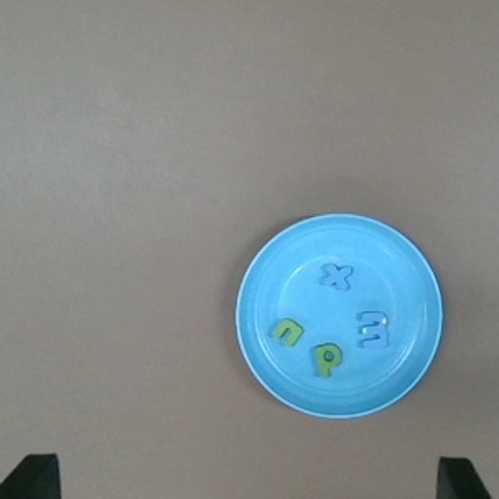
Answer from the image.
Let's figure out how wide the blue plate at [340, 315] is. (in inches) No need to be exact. 8 in
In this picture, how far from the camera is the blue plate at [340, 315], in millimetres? 642 mm
